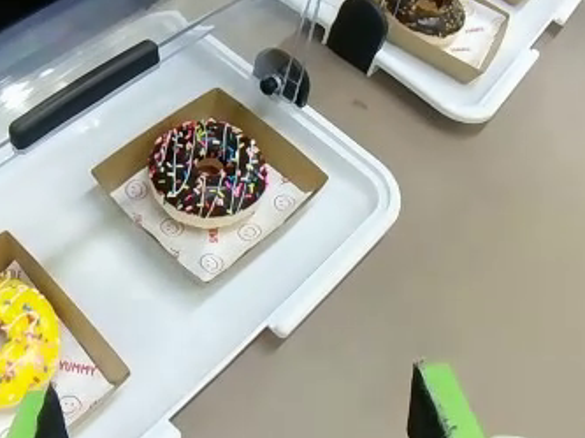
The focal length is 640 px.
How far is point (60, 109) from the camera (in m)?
0.305
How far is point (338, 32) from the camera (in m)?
0.620
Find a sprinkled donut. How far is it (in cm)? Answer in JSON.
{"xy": [206, 167], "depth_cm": 49.3}
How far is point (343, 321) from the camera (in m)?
0.478
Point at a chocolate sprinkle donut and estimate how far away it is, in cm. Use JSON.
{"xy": [420, 2], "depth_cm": 65.9}
